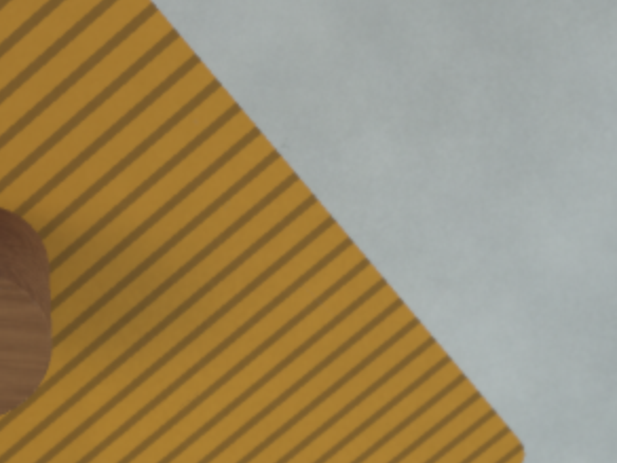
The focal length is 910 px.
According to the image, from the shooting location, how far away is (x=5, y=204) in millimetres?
237

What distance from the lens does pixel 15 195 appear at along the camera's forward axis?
9.34 inches

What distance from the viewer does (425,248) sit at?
27.8cm

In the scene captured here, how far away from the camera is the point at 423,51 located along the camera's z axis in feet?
0.84

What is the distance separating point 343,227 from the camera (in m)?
0.27

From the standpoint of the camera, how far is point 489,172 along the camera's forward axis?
0.902 feet

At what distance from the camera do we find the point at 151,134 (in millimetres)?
242

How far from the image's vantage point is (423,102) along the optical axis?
0.858ft

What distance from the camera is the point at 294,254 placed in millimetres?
266
